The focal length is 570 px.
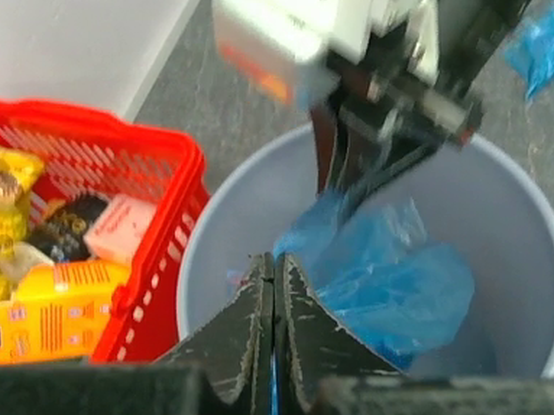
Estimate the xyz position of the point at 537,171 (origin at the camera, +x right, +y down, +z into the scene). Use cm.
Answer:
(29.4, -4.1, 63.4)

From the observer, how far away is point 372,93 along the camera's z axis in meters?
0.171

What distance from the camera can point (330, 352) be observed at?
0.085 meters

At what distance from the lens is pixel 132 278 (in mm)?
434

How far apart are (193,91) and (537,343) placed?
62.7 cm

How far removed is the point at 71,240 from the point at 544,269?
0.474 m

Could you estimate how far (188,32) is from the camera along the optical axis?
89.9cm

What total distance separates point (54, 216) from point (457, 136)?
0.541 meters

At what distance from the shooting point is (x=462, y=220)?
0.423m

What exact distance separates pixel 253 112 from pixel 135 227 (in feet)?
0.878

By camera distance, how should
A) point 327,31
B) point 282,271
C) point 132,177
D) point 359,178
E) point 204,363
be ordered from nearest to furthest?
point 204,363 < point 282,271 < point 327,31 < point 359,178 < point 132,177

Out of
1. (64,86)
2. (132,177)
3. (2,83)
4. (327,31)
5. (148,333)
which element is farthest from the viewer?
(64,86)

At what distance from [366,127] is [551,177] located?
1.608 feet

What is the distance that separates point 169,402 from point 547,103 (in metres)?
0.728

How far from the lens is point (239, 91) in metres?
0.812

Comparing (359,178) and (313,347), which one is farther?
(359,178)

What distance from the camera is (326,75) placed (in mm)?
168

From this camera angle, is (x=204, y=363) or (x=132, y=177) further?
(x=132, y=177)

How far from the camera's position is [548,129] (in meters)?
0.653

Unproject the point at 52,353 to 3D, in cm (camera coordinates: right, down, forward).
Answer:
(-21.9, 14.3, 55.7)

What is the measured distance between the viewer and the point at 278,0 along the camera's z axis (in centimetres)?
16.1

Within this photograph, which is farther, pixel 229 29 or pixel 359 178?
pixel 359 178

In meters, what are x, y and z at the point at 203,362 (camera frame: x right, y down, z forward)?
(-0.010, 0.022, 0.081)
